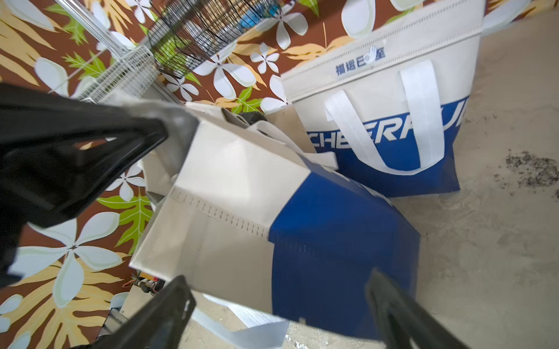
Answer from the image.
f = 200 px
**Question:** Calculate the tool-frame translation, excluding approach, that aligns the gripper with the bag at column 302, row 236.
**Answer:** The alignment correction needed for the bag at column 302, row 236 in the gripper's frame is 1.8 cm right and 2.4 cm down.

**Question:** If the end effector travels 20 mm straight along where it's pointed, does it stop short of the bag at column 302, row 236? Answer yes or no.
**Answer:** Yes.

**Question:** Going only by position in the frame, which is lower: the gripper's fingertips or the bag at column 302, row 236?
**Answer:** The gripper's fingertips are lower in the frame.

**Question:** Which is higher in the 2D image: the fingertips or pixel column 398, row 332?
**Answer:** The fingertips are higher in the 2D image.

